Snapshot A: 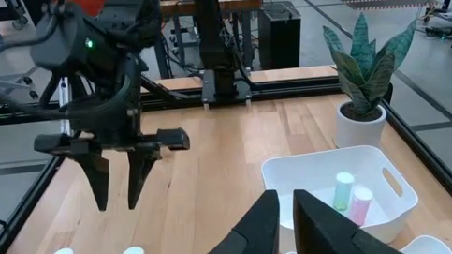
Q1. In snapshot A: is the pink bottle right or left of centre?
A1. right

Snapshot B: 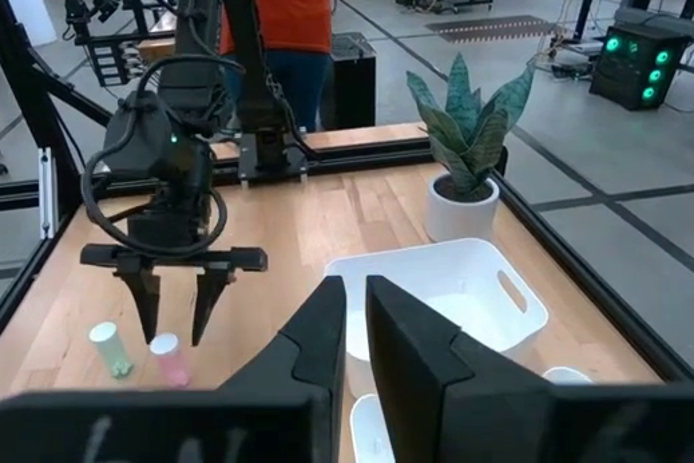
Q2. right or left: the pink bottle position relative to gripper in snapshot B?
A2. left

